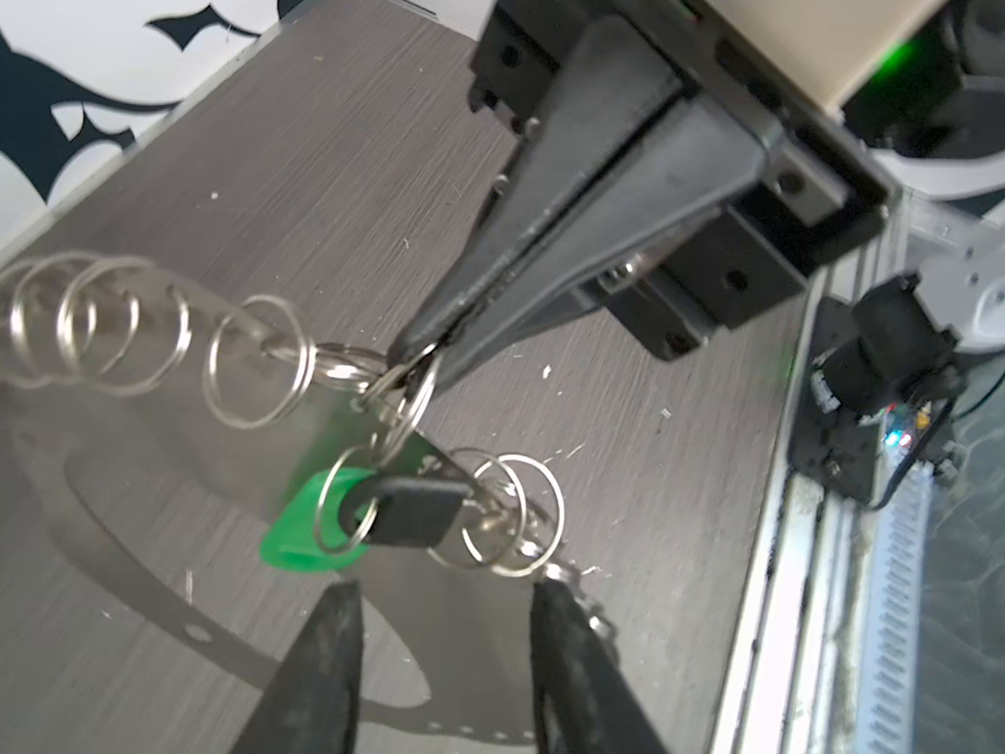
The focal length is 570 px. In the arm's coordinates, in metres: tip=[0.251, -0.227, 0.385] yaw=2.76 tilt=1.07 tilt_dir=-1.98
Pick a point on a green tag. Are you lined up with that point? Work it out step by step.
Green tag: at (277, 551)
Going straight down, the gripper lands at: (410, 689)
Offset right in the picture ≈ -0.033 m
Offset up in the picture ≈ 0.014 m
Picture right, in the arm's axes = (cos(yaw), sin(yaw)) = (cos(2.76), sin(2.76)) = (-0.928, 0.372)
Picture up, in the arm's axes = (-sin(yaw), cos(yaw)) = (-0.372, -0.928)
Move = offset right * picture right + offset up * picture up = -0.033 * (-0.928, 0.372) + 0.014 * (-0.372, -0.928) = (0.025, -0.025) m
New position = tip + move = (0.251, -0.227) + (0.025, -0.025) = (0.276, -0.252) m
Length of the move = sqrt(0.025^2 + (-0.025)^2) = 0.035 m
Lined up (within 0.02 m)? 0.035 >= 0.02, so no
